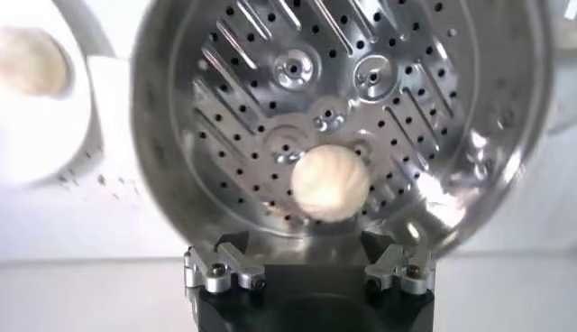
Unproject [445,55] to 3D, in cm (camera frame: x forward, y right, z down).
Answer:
(28.0, 14.7, -10.7)

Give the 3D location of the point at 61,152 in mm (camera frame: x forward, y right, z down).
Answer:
(412, -324, -22)

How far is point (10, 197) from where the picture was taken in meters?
0.434

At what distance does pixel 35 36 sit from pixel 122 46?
9.4 cm

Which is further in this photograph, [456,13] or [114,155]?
[114,155]

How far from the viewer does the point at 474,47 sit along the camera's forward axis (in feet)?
0.880

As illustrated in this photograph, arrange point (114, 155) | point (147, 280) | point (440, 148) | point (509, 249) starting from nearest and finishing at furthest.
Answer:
point (440, 148) → point (114, 155) → point (147, 280) → point (509, 249)

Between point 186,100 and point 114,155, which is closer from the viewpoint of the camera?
point 186,100

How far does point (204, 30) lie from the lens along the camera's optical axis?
25.0cm

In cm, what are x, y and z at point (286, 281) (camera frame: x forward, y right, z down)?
(15.3, -0.3, 5.9)

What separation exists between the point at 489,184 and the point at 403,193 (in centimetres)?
8.6

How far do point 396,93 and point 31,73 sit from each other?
0.443 metres

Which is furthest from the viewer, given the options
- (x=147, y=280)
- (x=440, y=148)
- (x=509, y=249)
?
(x=509, y=249)

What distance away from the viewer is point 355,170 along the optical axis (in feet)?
0.945

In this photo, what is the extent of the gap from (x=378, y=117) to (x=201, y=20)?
0.612 feet

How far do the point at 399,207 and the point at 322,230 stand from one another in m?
0.094

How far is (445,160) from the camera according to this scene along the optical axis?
32.0 cm

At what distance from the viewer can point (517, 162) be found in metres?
0.258

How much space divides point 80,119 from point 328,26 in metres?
0.351

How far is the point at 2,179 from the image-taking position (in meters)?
0.422

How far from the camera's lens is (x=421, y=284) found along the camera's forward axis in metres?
0.147

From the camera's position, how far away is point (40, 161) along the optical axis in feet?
1.364

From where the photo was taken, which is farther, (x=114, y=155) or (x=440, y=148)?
(x=114, y=155)
